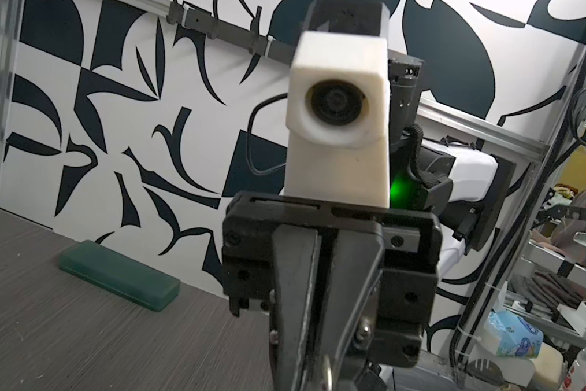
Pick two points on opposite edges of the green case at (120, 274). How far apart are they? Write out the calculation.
Actual size ≈ 20.0 cm
Edges: (66, 250), (173, 298)
Size in the image = √((173 − 66)² + (298 − 250)²) = 117 px
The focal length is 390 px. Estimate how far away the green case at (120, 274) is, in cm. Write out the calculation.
Depth = focal length × actual size / size in the image = 390 × 20.0 / 117 = 66.7 cm
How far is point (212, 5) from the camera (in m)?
0.700
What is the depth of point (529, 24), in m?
0.674
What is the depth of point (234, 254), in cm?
17.5
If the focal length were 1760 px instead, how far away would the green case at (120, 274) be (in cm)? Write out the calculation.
Depth = focal length × actual size / size in the image = 1760 × 20.0 / 117 = 300.9 cm
